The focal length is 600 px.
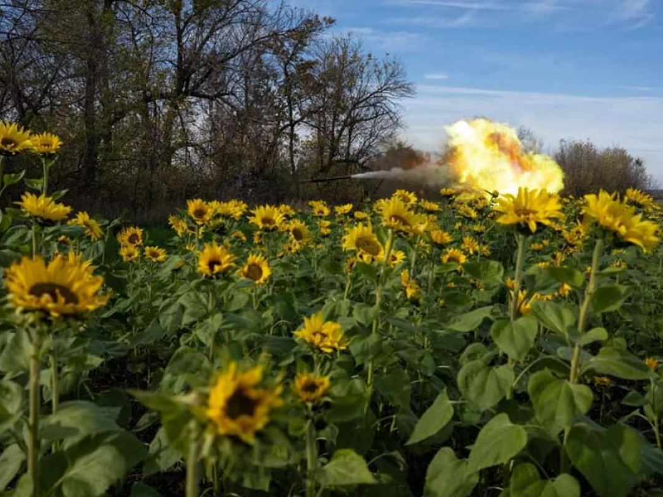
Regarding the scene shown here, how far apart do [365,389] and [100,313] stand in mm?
1826

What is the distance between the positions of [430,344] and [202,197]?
15.8m

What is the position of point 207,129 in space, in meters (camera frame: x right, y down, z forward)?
(-4.24, -4.08, 20.48)

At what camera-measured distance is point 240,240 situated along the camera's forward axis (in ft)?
18.1

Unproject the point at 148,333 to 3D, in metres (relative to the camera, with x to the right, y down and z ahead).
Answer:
(-0.81, 0.38, 2.64)

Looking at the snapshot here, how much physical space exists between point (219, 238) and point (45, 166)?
1.24 metres

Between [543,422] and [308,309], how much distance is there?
1.52 meters

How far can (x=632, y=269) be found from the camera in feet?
16.7

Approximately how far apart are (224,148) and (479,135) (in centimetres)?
1049

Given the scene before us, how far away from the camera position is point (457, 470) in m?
2.10

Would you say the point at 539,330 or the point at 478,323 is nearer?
the point at 478,323

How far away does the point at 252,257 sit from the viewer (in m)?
3.23

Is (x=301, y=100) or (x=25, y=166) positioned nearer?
(x=25, y=166)

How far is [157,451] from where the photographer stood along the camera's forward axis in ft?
6.72

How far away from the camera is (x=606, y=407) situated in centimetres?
407

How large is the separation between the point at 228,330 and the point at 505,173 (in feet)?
28.9

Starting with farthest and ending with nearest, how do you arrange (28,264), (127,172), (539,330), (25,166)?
(127,172), (25,166), (539,330), (28,264)

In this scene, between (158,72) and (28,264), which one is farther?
(158,72)

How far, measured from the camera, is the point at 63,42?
44.0 feet

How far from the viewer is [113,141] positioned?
15317 mm

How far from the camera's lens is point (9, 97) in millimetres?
12783

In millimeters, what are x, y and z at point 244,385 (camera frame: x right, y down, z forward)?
(-157, 248, 1082)

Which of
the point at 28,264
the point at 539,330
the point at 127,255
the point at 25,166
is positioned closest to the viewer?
the point at 28,264
